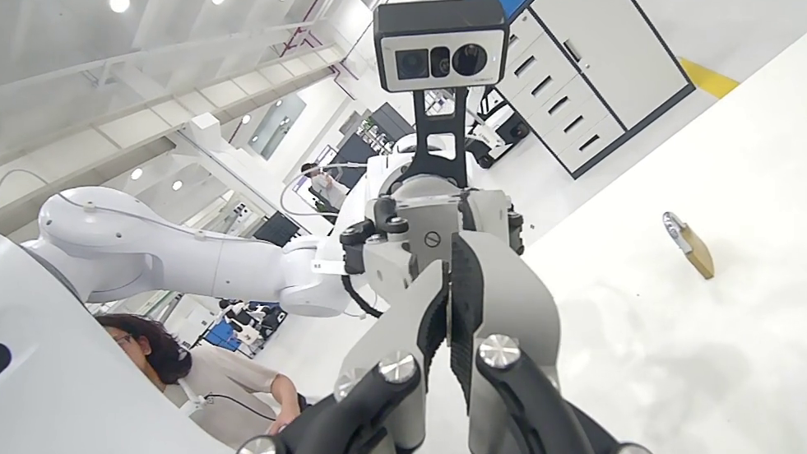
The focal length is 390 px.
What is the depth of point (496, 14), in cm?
19.0
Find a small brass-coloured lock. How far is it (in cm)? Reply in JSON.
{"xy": [692, 245], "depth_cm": 33.0}
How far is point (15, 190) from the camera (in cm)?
347.5
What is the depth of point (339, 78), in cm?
604.3
